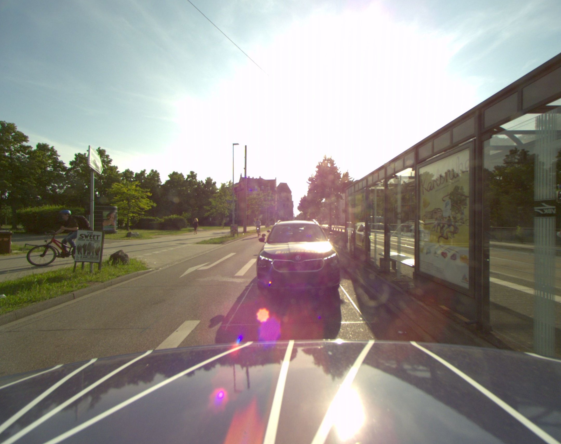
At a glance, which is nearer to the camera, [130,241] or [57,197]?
[130,241]

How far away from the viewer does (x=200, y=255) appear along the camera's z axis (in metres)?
11.9

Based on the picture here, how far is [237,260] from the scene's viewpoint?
10156mm

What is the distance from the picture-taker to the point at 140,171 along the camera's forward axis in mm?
52941

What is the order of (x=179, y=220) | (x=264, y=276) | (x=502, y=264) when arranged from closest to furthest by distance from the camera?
(x=264, y=276) < (x=502, y=264) < (x=179, y=220)

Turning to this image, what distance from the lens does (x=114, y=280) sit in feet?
22.2

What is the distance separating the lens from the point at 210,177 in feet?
205

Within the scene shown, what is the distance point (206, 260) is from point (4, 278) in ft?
18.2

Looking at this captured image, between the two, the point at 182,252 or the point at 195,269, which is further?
the point at 182,252

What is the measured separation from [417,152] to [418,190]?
62cm

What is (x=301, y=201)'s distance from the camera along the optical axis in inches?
1398

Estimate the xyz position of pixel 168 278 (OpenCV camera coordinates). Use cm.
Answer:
(-339, 172, 743)

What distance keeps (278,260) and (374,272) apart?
3192mm

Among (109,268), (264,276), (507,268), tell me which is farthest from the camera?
(507,268)

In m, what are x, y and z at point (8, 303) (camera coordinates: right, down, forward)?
(-5.40, 1.62, 5.00)

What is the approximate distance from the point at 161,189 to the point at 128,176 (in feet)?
39.6

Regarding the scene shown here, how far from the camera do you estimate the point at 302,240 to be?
6850 mm

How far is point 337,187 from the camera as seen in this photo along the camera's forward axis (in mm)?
16441

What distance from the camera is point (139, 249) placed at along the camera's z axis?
1311 cm

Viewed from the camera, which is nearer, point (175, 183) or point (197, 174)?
point (175, 183)

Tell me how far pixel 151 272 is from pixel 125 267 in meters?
0.79

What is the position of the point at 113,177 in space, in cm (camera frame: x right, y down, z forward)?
(-2794, -739, 4131)

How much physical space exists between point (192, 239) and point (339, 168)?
12965 millimetres
